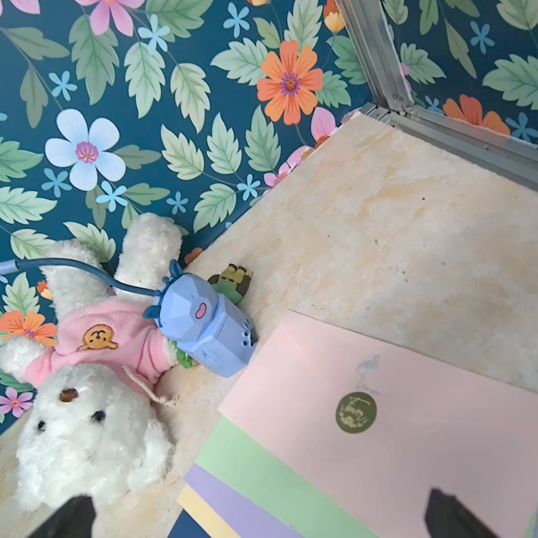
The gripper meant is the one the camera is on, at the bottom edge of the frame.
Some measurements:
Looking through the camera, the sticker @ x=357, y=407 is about 27.1 cm away.
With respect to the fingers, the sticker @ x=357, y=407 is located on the right.
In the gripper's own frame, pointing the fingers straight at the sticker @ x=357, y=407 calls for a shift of 7.7 cm to the right and 9.6 cm down.
